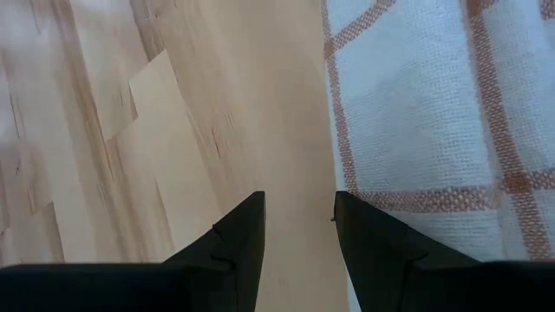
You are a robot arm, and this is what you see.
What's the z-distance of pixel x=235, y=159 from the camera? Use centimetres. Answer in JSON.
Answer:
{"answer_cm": 17}
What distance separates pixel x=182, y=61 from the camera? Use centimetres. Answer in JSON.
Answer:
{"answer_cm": 19}
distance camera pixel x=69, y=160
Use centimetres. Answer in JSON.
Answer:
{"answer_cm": 25}
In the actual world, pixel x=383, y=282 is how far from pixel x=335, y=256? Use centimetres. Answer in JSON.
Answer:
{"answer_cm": 7}
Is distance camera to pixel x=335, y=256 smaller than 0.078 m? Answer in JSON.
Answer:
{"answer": false}
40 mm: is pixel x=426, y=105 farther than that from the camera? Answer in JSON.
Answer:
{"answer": true}
